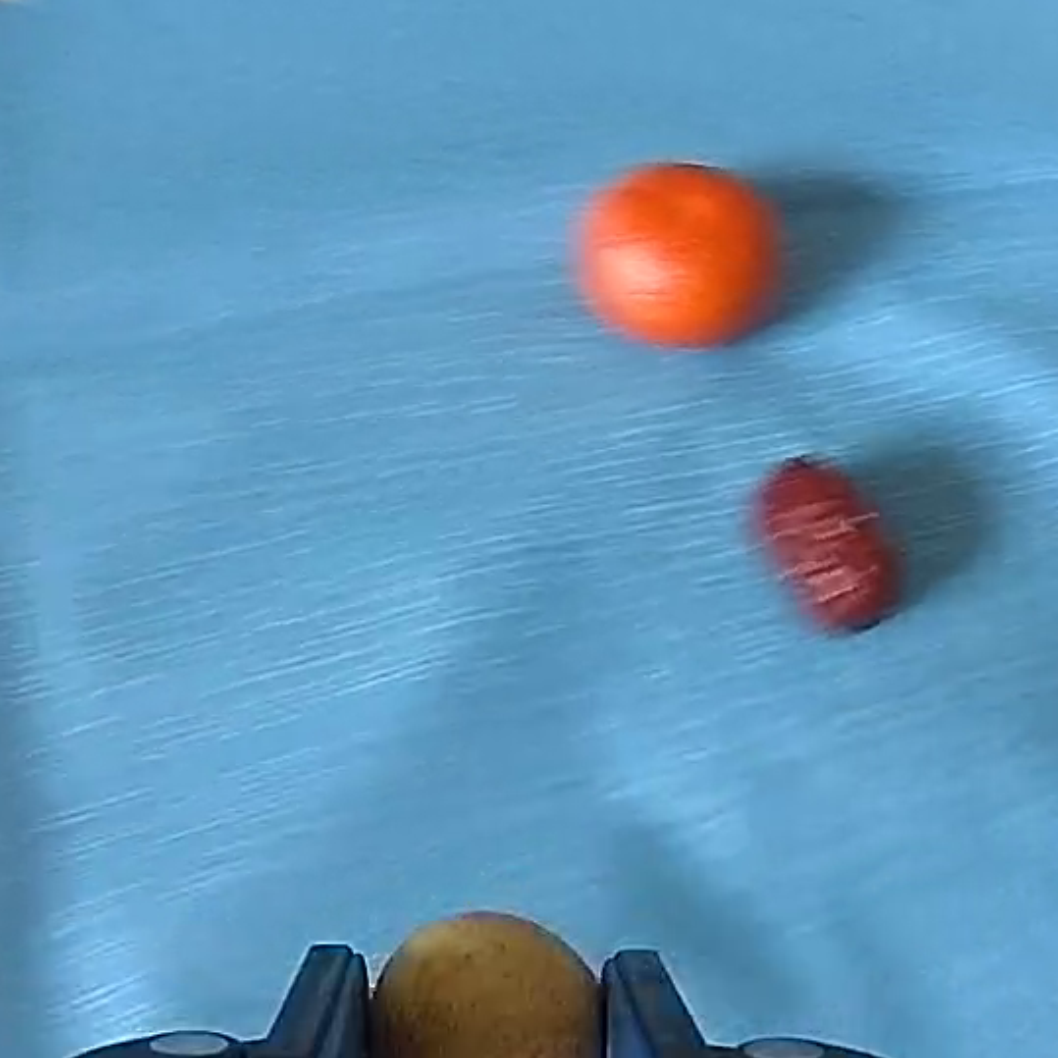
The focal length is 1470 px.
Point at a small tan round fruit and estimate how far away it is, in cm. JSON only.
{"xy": [485, 1023], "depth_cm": 13.1}
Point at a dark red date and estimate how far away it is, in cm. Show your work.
Pixel: (825, 544)
Opposite edges: (778, 466), (878, 620)
Size in pixels = sqrt((878 - 778)**2 + (620 - 466)**2) = 184 px
Physical size ~ 3.1 cm
Depth = focal length * physical size / size in pixels = 1470 * 3.1 / 184 = 24.8 cm
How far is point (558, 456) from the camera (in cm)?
26.2
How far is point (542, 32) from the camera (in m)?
0.31
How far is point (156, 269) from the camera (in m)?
0.28
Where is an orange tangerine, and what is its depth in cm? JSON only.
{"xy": [678, 252], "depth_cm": 25.8}
